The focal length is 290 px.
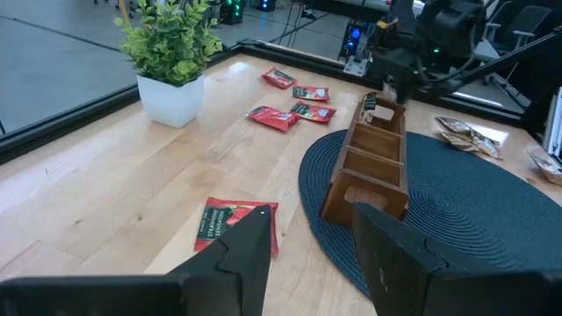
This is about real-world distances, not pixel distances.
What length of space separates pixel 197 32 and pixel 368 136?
254 millimetres

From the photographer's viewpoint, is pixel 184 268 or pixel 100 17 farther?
pixel 100 17

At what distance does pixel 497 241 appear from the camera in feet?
1.076

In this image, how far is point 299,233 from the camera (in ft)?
0.954

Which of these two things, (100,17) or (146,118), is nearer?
(146,118)

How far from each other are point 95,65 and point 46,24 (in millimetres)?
1283

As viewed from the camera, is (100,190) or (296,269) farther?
(100,190)

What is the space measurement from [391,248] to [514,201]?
0.446 metres

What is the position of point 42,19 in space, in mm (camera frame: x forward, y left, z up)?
(3147, 2692, 1576)

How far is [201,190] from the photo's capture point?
0.317 meters

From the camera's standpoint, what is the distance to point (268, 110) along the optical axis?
486 mm

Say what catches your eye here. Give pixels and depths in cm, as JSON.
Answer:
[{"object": "red sachet", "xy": [217, 219], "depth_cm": 28.4}]

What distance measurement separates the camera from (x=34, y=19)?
10.198ft

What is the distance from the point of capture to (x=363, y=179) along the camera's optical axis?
274mm

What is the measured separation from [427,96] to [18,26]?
400.6cm

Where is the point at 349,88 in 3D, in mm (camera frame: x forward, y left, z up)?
(677, -159, 173)

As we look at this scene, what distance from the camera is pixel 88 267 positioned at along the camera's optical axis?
226mm

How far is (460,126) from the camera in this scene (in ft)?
1.828
